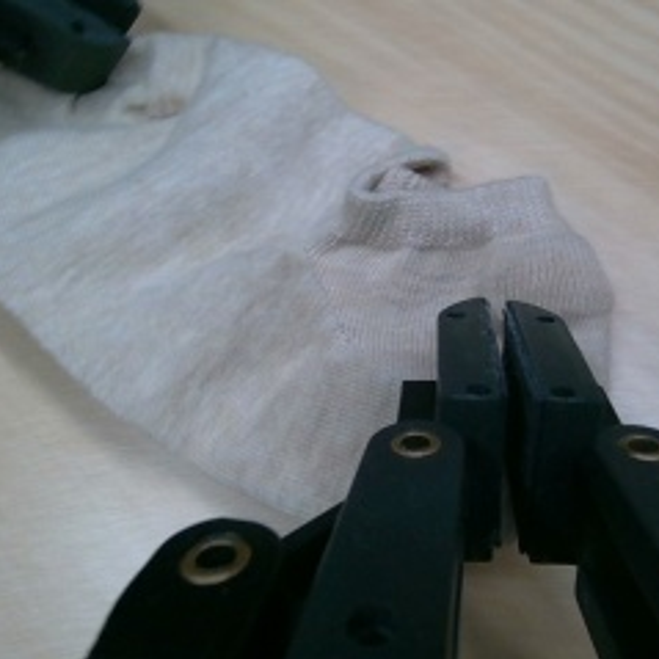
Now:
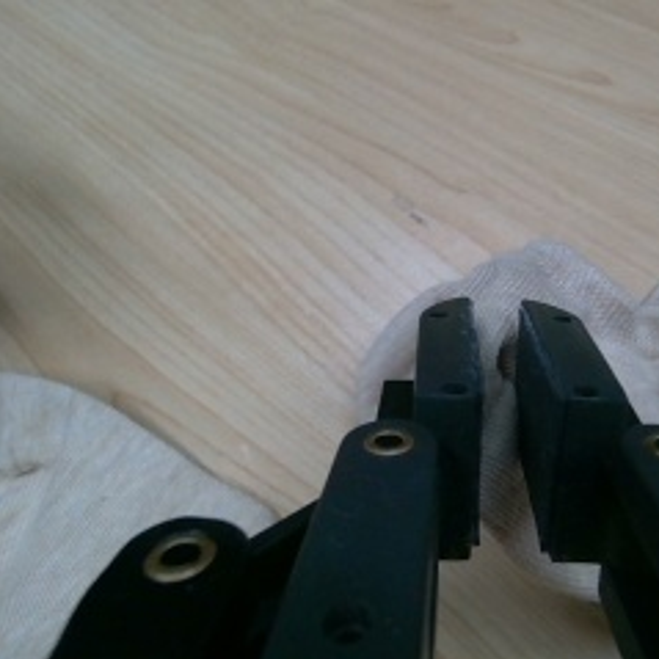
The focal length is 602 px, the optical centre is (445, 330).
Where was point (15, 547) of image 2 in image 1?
[59, 173]
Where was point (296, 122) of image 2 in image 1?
out of view
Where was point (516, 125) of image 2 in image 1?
out of view
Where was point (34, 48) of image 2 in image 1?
out of view
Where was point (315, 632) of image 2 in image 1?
on the gripper
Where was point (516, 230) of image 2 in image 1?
out of view
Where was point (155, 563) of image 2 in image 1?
on the gripper
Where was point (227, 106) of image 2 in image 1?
out of view
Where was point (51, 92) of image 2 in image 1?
out of view
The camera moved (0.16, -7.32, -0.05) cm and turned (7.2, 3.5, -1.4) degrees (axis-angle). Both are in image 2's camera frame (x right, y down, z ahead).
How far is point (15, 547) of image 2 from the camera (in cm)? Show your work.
In image 1: (59, 173)
Lens distortion: small
Corrected for the turn = (59, 173) rotated by (-7.2, -3.5, 1.4) degrees = (19, 237)
Shift in y = 237 - 547 = -310 px
Pixels from centre = 237 - 330 = -93 px
Depth = (focal length * move down - pixels from centre * move ahead) / shift = (602 * (-7.32) - (-93) * (-0.05)) / (-310) = (-4406.64 - 4.65) / (-310) = -4411.29 / (-310) = 14.2 cm
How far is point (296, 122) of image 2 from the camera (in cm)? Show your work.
In image 1: out of view, so can't triangulate
Depth by eye ~ 23.7 cm
